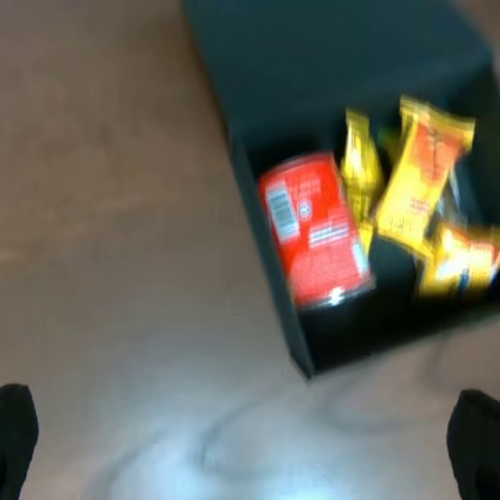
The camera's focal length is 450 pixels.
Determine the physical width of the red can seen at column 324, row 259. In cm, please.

5.7 cm.

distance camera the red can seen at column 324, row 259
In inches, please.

12.6 in.

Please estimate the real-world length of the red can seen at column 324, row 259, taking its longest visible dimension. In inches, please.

4.2 in.

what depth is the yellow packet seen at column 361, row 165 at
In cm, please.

35.6 cm.

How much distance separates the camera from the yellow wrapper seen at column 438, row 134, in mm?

345 mm.

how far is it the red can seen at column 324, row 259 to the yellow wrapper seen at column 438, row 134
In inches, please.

5.3 in.

